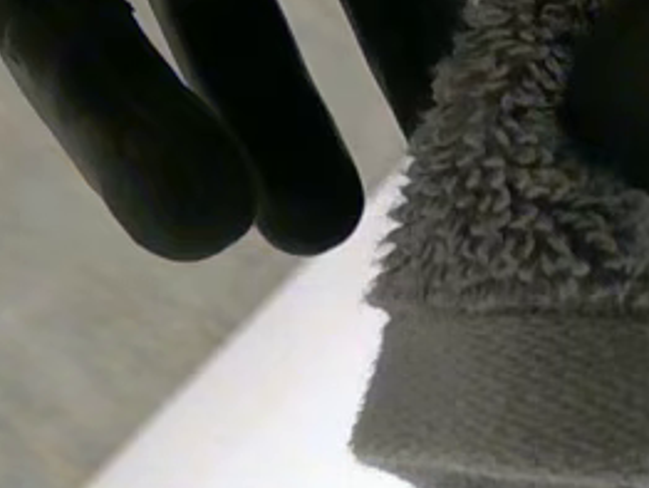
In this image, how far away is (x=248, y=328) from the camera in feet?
2.39

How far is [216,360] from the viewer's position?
28.63 inches

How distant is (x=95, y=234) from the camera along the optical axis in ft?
2.31

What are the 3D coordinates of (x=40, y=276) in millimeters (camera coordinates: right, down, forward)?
(-193, 23, 702)

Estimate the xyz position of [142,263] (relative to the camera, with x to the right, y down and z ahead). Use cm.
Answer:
(-12.7, 1.4, 71.7)

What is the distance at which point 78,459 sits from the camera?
0.73 meters

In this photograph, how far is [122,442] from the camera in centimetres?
73.5

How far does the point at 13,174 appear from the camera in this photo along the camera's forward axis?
685 millimetres

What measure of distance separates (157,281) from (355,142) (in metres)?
0.18

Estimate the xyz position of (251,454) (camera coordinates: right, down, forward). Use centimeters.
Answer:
(-4.0, 12.0, 56.0)

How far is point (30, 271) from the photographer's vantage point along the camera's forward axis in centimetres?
70.0

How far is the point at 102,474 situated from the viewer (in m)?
0.72

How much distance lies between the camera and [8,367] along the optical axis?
0.71 m
